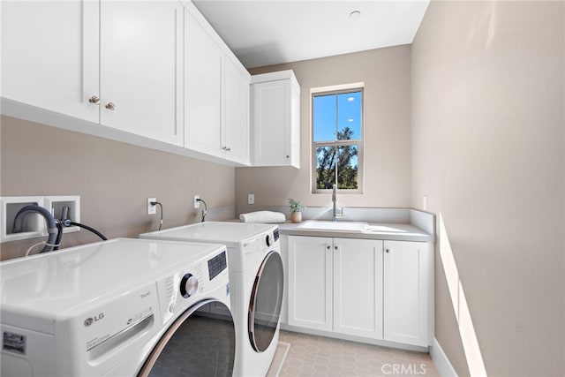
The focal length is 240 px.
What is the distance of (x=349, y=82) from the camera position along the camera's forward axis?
95.2 inches

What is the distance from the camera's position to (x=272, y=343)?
154 cm

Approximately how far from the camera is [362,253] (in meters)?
1.78

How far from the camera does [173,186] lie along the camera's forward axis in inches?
67.7

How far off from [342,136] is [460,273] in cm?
164

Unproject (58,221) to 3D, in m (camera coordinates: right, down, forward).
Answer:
(-0.93, 0.14, 0.99)

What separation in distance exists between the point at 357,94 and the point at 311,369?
2.44m

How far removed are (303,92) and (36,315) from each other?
2.56 meters

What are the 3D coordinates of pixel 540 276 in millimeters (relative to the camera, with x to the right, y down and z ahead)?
(814, 278, 749)

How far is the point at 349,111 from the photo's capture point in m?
2.52

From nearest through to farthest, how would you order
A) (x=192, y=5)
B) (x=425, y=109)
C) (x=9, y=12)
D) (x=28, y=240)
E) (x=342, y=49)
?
1. (x=9, y=12)
2. (x=28, y=240)
3. (x=192, y=5)
4. (x=425, y=109)
5. (x=342, y=49)

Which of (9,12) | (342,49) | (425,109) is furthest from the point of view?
(342,49)

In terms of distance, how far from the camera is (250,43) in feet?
7.20

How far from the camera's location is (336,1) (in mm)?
1714

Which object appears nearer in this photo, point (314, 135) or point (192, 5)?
point (192, 5)

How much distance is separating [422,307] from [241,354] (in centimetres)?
131

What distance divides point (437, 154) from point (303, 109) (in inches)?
55.0

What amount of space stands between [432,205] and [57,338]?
77.4 inches

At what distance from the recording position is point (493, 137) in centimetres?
100

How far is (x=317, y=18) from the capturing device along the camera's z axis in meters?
1.88

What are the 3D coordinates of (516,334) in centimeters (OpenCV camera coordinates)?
(85, 53, 86)

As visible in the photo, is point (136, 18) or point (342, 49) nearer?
point (136, 18)

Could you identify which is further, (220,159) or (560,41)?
(220,159)
